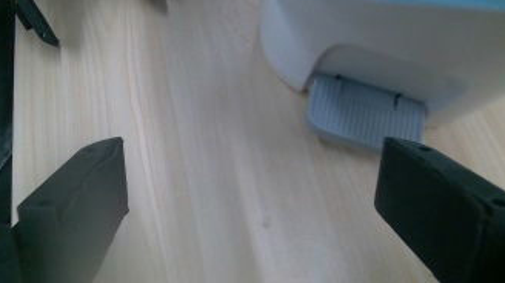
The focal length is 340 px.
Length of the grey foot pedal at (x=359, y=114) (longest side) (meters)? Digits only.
0.067

